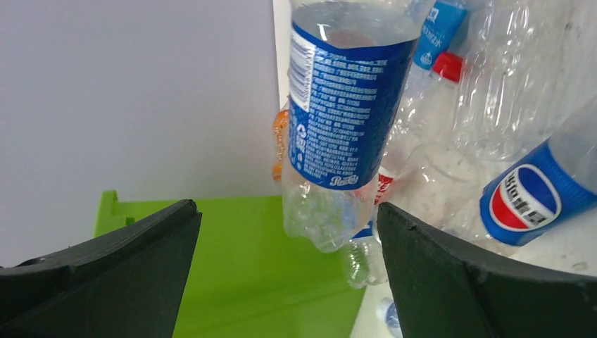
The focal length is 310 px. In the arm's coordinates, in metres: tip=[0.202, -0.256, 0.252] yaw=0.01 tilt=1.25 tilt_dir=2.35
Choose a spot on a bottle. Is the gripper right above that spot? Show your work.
Bottle: pixel (543, 191)
Going straight down, the gripper lands at: (355, 199)
Offset right in the image ≈ 0.019 m
Offset up in the image ≈ -0.004 m
Image right, in the arm's axes = (cos(yaw), sin(yaw)) = (cos(0.01), sin(0.01)) = (1.000, 0.010)
Image up, in the arm's axes = (-sin(yaw), cos(yaw)) = (-0.010, 1.000)
Move = offset right × image right + offset up × image up = 0.019 × (1.000, 0.010) + (-0.004) × (-0.010, 1.000) = (0.019, -0.004) m
Goal = tip + move = (0.202, -0.256) + (0.019, -0.004) = (0.221, -0.260) m
Distance to move = √(0.019² + (-0.004)²) = 0.019 m
Lined up (within 0.02 m)? 0.019 < 0.02, so yes
